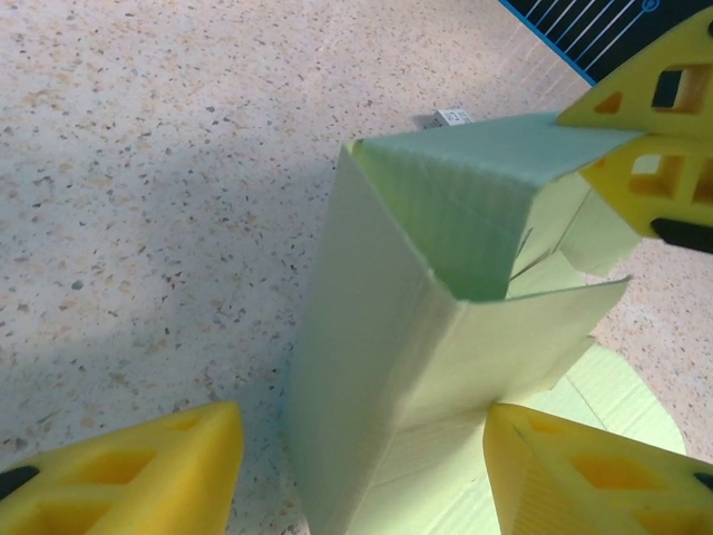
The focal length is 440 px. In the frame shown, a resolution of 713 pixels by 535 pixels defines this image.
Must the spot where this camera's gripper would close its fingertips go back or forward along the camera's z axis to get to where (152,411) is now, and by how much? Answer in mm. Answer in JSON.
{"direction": "forward", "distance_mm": 37}

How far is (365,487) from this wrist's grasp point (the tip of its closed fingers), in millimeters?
15

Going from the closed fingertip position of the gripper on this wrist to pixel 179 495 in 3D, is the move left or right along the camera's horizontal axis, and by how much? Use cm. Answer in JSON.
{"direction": "left", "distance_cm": 2.8}

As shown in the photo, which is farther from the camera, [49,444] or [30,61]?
[30,61]

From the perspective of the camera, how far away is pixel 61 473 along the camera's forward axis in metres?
0.063

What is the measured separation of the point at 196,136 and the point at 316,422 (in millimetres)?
145

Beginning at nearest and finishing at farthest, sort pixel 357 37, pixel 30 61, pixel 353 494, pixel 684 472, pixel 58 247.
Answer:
pixel 684 472
pixel 353 494
pixel 58 247
pixel 30 61
pixel 357 37

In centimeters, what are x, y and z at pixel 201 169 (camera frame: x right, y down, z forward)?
(-6.7, -4.2, 18.8)

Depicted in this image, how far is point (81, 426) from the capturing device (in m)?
0.120

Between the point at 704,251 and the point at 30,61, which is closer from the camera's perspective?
the point at 704,251

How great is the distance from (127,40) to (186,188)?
9.3cm

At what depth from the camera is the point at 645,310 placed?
298 mm

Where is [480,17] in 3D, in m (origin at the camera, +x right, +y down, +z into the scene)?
(0.139, -0.279, 0.481)

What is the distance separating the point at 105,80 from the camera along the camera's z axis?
0.622 ft

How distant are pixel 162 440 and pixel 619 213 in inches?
4.57

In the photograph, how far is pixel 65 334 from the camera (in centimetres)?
13.0

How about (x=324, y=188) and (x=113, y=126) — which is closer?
(x=113, y=126)

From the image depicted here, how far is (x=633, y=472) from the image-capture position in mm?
66

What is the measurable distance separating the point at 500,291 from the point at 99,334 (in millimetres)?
123

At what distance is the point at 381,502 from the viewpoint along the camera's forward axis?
0.346ft

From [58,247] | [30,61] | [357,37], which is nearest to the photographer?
[58,247]

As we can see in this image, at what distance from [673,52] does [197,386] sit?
155mm

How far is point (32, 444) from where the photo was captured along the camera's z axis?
11.3 centimetres

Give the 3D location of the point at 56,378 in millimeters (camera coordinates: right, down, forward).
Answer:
(-86, 32, 124)

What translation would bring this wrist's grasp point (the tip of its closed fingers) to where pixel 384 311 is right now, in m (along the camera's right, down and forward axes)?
(0.004, -0.027, -0.018)

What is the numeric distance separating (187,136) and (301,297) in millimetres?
91

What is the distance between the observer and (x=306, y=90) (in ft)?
0.837
